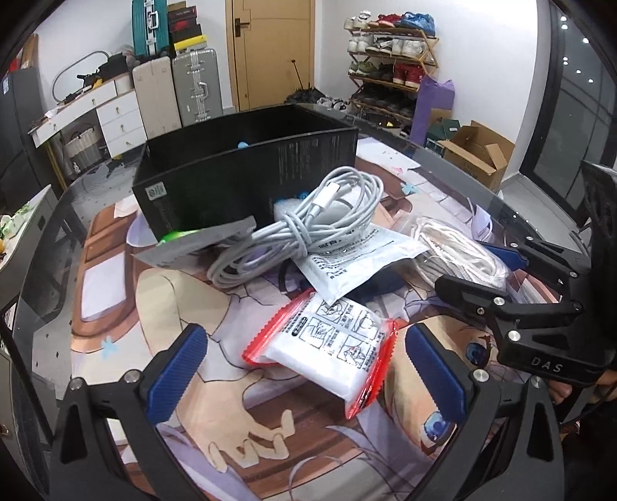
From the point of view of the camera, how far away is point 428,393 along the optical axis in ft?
0.35

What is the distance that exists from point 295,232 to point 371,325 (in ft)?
0.22

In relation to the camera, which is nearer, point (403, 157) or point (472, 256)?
point (472, 256)

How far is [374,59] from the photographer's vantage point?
129.0cm

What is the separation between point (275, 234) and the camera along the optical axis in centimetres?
13.6

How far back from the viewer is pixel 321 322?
4.55 inches

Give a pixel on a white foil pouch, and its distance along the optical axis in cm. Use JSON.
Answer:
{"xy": [355, 258], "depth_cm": 14.5}

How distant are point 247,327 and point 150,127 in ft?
6.45

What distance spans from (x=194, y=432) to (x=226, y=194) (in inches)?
6.07

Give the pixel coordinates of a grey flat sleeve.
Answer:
(192,251)

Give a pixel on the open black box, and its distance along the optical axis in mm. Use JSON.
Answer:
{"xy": [246, 173], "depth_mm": 154}

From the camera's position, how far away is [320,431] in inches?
3.83

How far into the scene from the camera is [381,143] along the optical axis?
0.34 m

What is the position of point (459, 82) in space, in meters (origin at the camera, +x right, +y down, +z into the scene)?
(0.971, -1.111, 0.964)

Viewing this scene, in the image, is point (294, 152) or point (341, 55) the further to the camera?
point (341, 55)

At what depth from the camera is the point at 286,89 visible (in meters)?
2.09

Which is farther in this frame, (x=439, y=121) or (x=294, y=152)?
(x=439, y=121)

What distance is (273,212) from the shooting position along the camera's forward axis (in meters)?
0.19

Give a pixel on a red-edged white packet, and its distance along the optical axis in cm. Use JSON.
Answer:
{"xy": [328, 347], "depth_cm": 10.7}

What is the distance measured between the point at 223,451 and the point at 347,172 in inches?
7.34

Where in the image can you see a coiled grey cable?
(304, 227)

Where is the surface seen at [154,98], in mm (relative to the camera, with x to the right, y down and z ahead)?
(-1128, -1169, 1178)
